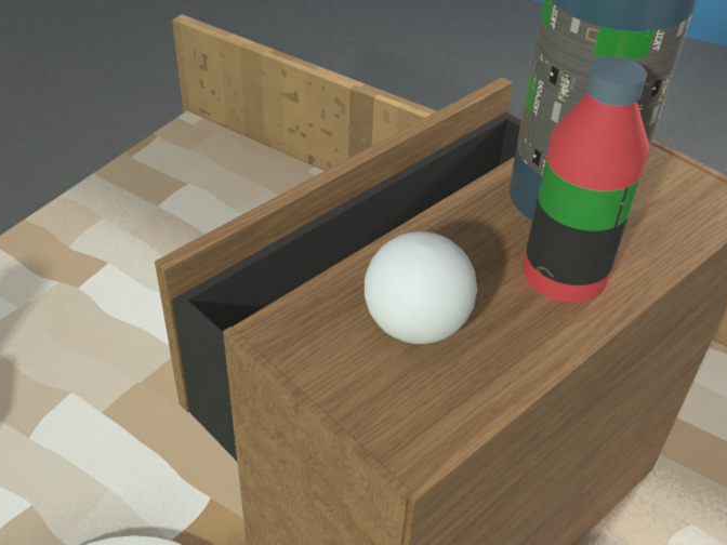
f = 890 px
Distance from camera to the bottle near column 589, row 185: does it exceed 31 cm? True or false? true
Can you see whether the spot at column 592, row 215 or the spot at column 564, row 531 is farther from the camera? the spot at column 564, row 531
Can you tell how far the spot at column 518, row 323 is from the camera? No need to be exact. around 56 cm
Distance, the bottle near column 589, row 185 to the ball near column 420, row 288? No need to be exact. around 11 cm
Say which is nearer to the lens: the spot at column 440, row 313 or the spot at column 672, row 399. the spot at column 440, row 313
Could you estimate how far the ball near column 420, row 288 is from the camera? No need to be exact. around 50 cm
